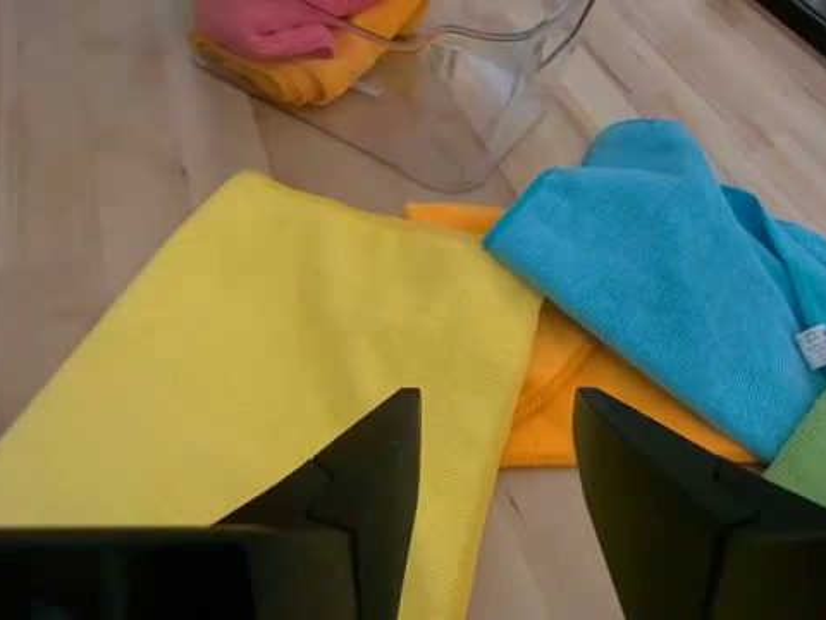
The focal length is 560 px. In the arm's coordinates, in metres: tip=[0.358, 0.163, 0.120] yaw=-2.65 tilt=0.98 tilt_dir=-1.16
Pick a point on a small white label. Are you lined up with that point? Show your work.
Small white label: pixel (823, 353)
Going straight down, the gripper lands at: (445, 557)
Error right in the image ≈ 0.202 m
Error up in the image ≈ 0.108 m
Image right, in the arm's axes = (cos(yaw), sin(yaw)) = (cos(-2.65), sin(-2.65)) = (-0.882, -0.472)
Image up, in the arm's axes = (-sin(yaw), cos(yaw)) = (0.472, -0.882)
Move = error right · image right + error up · image up = 0.202 · (-0.882, -0.472) + 0.108 · (0.472, -0.882) = (-0.127, -0.191) m
Target = tip + move = (0.358, 0.163) + (-0.127, -0.191) = (0.231, -0.028) m
Length of the move = √((-0.127)² + (-0.191)²) = 0.229 m
Lined up (within 0.02 m)? 0.229 ≥ 0.02, so no
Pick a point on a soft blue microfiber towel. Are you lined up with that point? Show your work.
Soft blue microfiber towel: pixel (696, 281)
Going straight down, the gripper lands at: (445, 557)
Error right in the image ≈ 0.125 m
Error up in the image ≈ 0.132 m
Image right, in the arm's axes = (cos(yaw), sin(yaw)) = (cos(-2.65), sin(-2.65)) = (-0.882, -0.472)
Image up, in the arm's axes = (-sin(yaw), cos(yaw)) = (0.472, -0.882)
Move = error right · image right + error up · image up = 0.125 · (-0.882, -0.472) + 0.132 · (0.472, -0.882) = (-0.048, -0.175) m
Target = tip + move = (0.358, 0.163) + (-0.048, -0.175) = (0.310, -0.012) m
Length of the move = √((-0.048)² + (-0.175)²) = 0.181 m
Lined up (within 0.02 m)? 0.181 ≥ 0.02, so no
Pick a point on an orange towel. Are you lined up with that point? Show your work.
Orange towel: pixel (307, 80)
Going straight down, the gripper lands at: (445, 557)
Error right in the image ≈ -0.093 m
Error up in the image ≈ 0.271 m
Image right, in the arm's axes = (cos(yaw), sin(yaw)) = (cos(-2.65), sin(-2.65)) = (-0.882, -0.472)
Image up, in the arm's axes = (-sin(yaw), cos(yaw)) = (0.472, -0.882)
Move = error right · image right + error up · image up = -0.093 · (-0.882, -0.472) + 0.271 · (0.472, -0.882) = (0.210, -0.195) m
Target = tip + move = (0.358, 0.163) + (0.210, -0.195) = (0.568, -0.032) m
Length of the move = √(0.210² + (-0.195)²) = 0.287 m
Lined up (within 0.02 m)? 0.287 ≥ 0.02, so no
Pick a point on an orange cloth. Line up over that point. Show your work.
Orange cloth: pixel (573, 362)
Going straight down, the gripper lands at: (445, 557)
Error right in the image ≈ 0.062 m
Error up in the image ≈ 0.092 m
Image right, in the arm's axes = (cos(yaw), sin(yaw)) = (cos(-2.65), sin(-2.65)) = (-0.882, -0.472)
Image up, in the arm's axes = (-sin(yaw), cos(yaw)) = (0.472, -0.882)
Move = error right · image right + error up · image up = 0.062 · (-0.882, -0.472) + 0.092 · (0.472, -0.882) = (-0.011, -0.110) m
Target = tip + move = (0.358, 0.163) + (-0.011, -0.110) = (0.347, 0.053) m
Length of the move = √((-0.011)² + (-0.110)²) = 0.111 m
Lined up before the move (within 0.02 m)? 0.111 ≥ 0.02, so no
